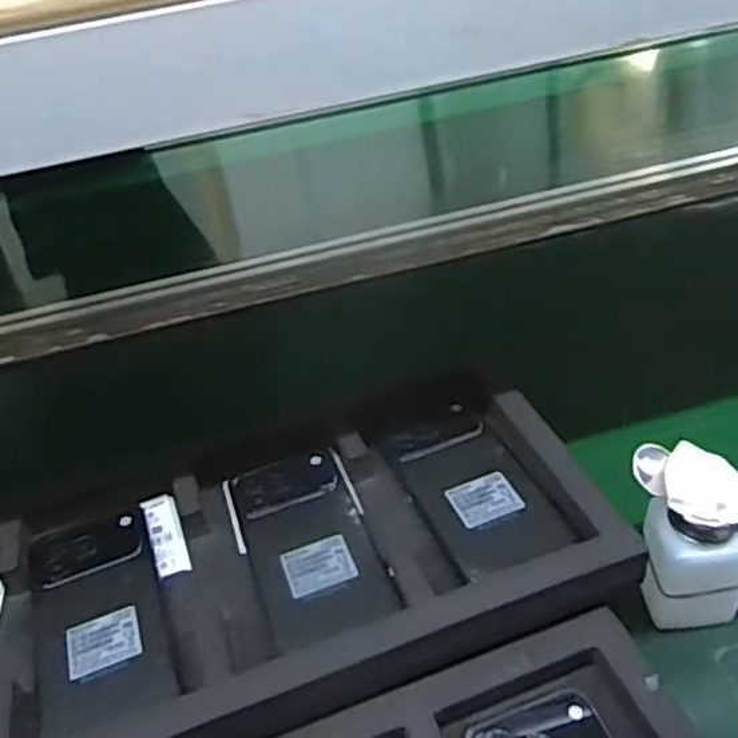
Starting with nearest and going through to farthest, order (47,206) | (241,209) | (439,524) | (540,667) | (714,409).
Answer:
(540,667) → (439,524) → (714,409) → (47,206) → (241,209)

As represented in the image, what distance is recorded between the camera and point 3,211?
1.212m

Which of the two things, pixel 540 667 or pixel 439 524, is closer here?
pixel 540 667

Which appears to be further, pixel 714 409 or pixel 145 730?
pixel 714 409

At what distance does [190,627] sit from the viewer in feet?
1.473

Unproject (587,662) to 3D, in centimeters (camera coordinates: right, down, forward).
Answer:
(12.3, 16.6, 44.1)

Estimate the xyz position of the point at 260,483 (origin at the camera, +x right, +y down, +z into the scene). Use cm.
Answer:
(-7.6, 8.0, 54.4)

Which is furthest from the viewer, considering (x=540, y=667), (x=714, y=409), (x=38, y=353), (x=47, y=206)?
(x=47, y=206)

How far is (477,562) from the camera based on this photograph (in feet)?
1.507

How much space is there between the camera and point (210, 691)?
16.00 inches

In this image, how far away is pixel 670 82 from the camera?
2.429m

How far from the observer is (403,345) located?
0.898 meters

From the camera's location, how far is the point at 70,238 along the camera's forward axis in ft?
4.162

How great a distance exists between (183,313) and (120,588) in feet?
1.467

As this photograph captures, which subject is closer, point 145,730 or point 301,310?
point 145,730

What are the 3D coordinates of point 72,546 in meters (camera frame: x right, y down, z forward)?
(-0.193, 0.115, 0.509)

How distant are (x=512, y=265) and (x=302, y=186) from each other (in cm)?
164.5

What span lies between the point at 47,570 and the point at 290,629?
0.172 m

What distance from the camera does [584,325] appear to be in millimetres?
894

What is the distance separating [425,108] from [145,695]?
8.283 feet

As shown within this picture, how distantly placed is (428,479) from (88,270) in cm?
95.0

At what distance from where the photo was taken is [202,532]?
521 millimetres

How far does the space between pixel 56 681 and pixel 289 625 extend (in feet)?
0.428
